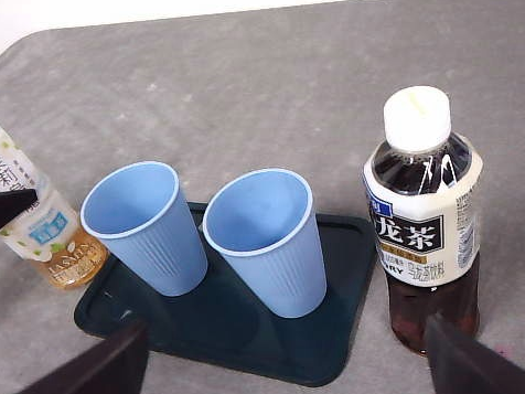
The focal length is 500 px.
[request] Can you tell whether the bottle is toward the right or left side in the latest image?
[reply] right
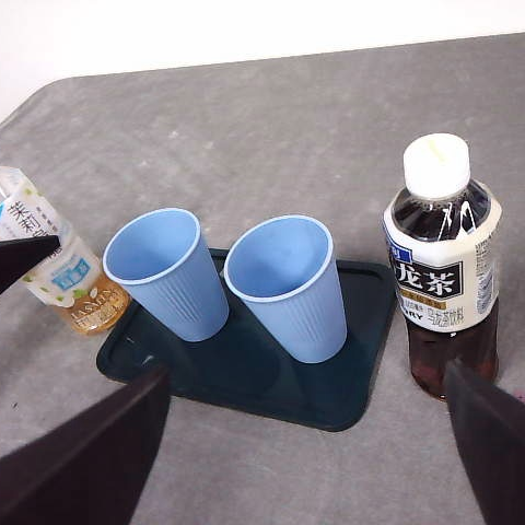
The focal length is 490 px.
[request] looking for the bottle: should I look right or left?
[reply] right
